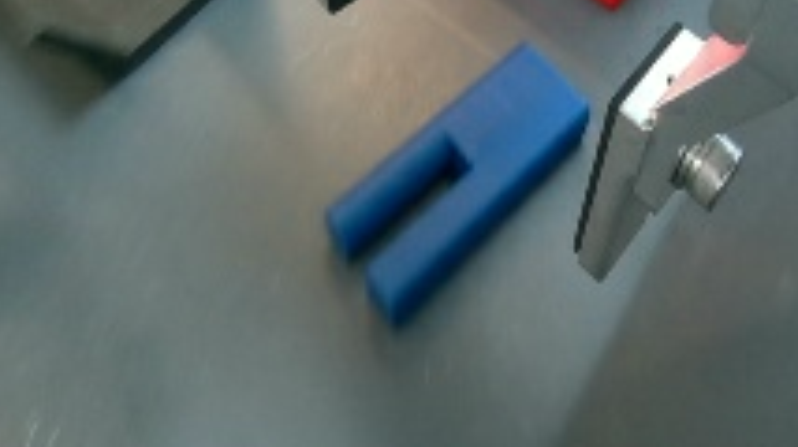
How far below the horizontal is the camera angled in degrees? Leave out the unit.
58
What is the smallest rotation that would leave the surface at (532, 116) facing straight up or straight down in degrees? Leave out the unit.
1
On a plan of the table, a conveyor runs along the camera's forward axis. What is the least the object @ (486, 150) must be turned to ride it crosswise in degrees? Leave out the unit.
39
